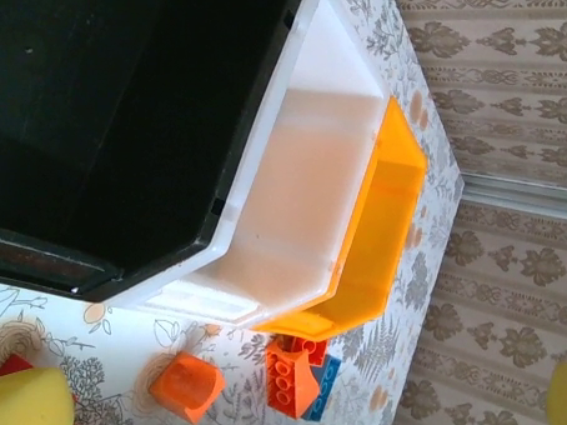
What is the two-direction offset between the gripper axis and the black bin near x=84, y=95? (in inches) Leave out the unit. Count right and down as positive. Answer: (-4.0, -0.8)
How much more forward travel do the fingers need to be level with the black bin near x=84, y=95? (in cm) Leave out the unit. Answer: 15.3
